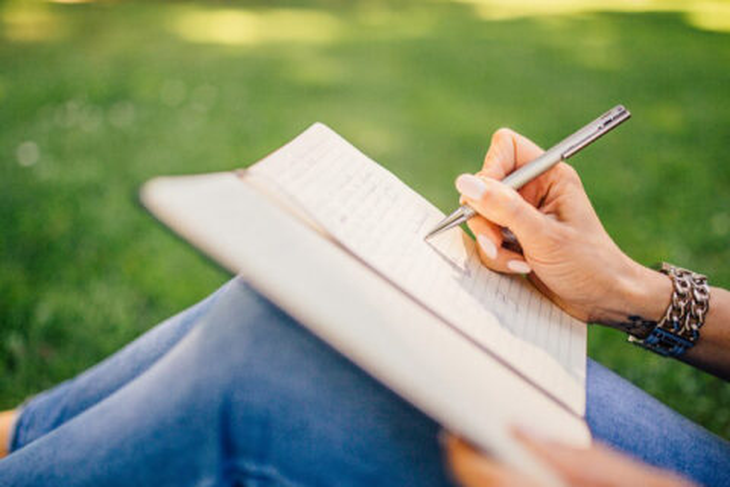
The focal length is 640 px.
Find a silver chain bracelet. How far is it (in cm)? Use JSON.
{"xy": [679, 314], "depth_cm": 32.8}
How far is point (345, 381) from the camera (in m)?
0.28
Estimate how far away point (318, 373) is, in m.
0.28
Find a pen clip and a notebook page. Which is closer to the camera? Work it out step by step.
Pen clip: pixel (598, 130), depth ≈ 33.9 cm
Notebook page: pixel (429, 267), depth ≈ 29.4 cm
Depths: 29.4 < 33.9
Closer to the camera: notebook page
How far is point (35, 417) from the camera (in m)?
0.35
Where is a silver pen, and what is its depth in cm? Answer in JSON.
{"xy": [545, 162], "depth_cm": 34.3}
